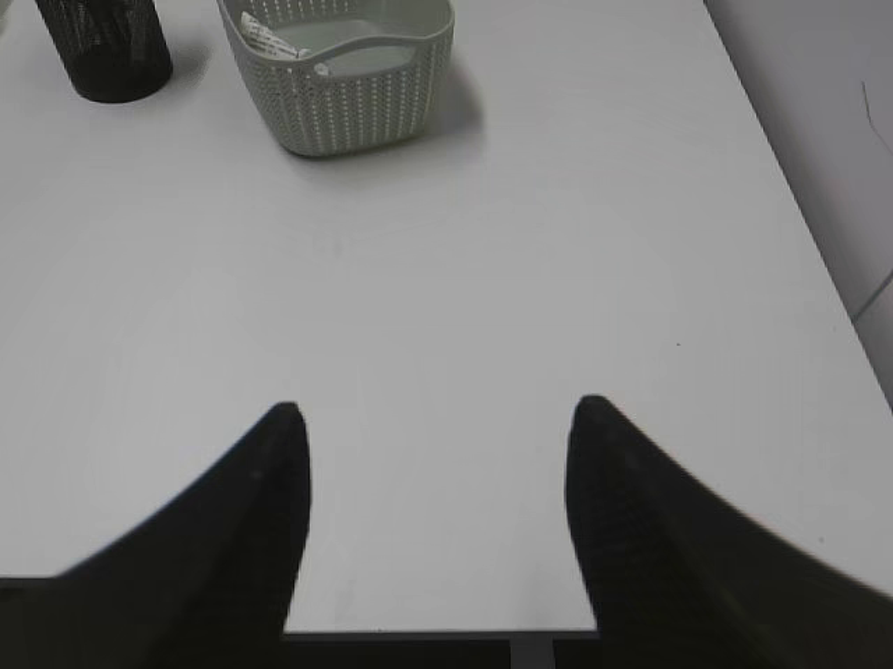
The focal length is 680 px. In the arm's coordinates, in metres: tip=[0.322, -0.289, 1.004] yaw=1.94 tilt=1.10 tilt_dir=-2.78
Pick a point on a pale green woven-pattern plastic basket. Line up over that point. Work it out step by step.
Pale green woven-pattern plastic basket: at (342, 63)
Spot straight below the gripper: below the picture
Gap right in the picture ≈ -0.059 m
Gap up in the picture ≈ 0.361 m
Picture right, in the arm's axes = (cos(yaw), sin(yaw)) = (cos(1.94), sin(1.94)) = (-0.361, 0.933)
Picture up, in the arm's axes = (-sin(yaw), cos(yaw)) = (-0.933, -0.361)
Move = gap right × picture right + gap up × picture up = -0.059 × (-0.361, 0.933) + 0.361 × (-0.933, -0.361) = (-0.316, -0.185) m
Goal = tip + move = (0.322, -0.289) + (-0.316, -0.185) = (0.006, -0.474) m
Length of the move = √((-0.316)² + (-0.185)²) = 0.366 m
Lined up before moving (within 0.02 m)? 0.366 ≥ 0.02, so no
